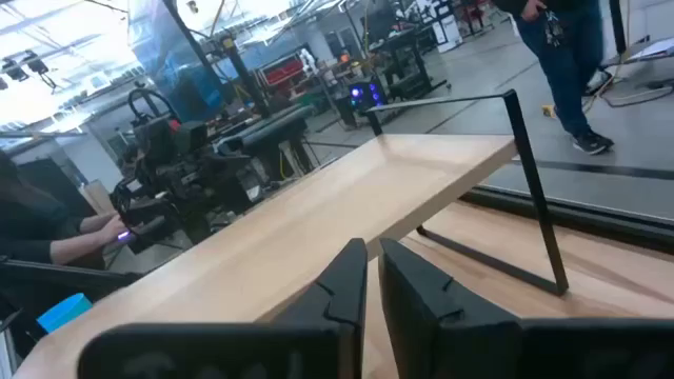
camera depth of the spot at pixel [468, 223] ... 0.42 meters.
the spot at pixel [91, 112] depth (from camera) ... 3.43 meters.
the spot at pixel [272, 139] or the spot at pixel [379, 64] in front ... The spot at pixel [272, 139].
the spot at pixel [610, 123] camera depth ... 2.13 meters.
